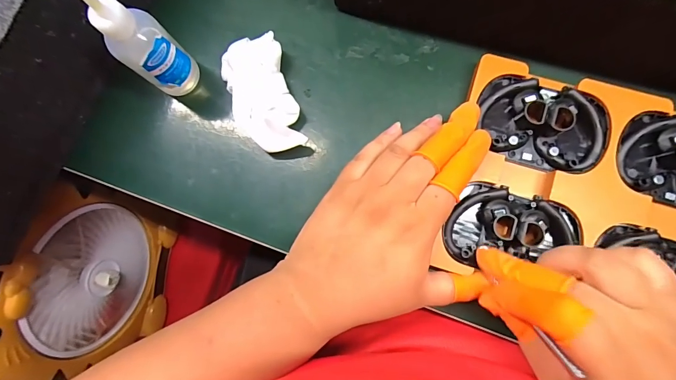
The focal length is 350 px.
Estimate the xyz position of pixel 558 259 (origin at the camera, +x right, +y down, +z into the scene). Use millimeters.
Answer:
(126, 40, 202)

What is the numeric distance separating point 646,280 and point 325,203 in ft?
0.599

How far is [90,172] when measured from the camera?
0.931ft

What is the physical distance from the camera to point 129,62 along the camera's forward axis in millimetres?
231

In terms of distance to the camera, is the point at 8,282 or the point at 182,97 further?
the point at 8,282

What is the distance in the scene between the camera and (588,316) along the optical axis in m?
0.163

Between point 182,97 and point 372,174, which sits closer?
point 372,174

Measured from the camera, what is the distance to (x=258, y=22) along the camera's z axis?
0.287 meters

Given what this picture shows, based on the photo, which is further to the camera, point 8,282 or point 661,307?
point 8,282

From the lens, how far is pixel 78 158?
10.90 inches

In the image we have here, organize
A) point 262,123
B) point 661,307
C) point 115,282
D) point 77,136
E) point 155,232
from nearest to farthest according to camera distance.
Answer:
1. point 661,307
2. point 262,123
3. point 77,136
4. point 115,282
5. point 155,232

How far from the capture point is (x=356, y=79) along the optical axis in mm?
274

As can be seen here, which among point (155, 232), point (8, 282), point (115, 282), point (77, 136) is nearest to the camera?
point (77, 136)

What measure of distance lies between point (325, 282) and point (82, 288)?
0.387 meters

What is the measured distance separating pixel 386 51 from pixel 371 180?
111 millimetres

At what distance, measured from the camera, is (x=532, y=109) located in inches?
9.39

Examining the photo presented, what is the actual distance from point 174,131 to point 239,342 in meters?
0.172

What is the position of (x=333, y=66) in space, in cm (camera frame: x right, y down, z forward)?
(-0.4, -9.6, 27.5)

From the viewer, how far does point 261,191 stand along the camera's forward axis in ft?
0.895

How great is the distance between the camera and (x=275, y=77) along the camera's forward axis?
26.2 cm

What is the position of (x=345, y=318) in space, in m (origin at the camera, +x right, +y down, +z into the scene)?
(0.004, 0.077, 0.213)

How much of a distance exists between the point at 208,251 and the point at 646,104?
1.896 feet

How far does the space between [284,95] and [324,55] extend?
0.050m
